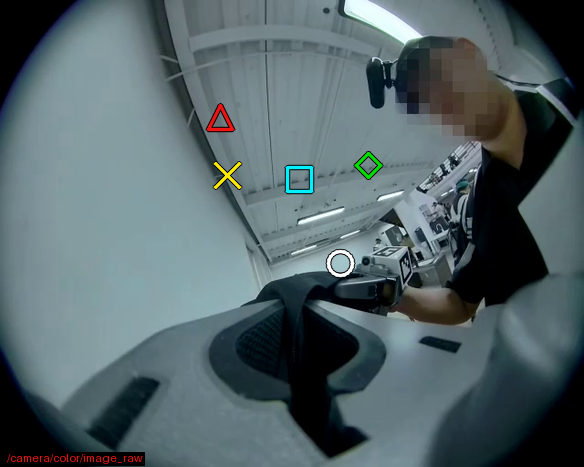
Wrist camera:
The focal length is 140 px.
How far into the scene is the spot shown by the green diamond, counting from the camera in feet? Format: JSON {"value_ft": 7.8}
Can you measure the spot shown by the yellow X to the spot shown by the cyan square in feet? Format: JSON {"value_ft": 3.9}
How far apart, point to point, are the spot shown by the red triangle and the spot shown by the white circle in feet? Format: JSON {"value_ft": 18.3}
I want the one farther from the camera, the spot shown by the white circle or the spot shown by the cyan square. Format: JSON {"value": "spot shown by the white circle"}
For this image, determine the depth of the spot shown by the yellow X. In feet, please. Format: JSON {"value_ft": 4.5}
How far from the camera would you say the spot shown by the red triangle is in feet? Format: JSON {"value_ft": 3.1}
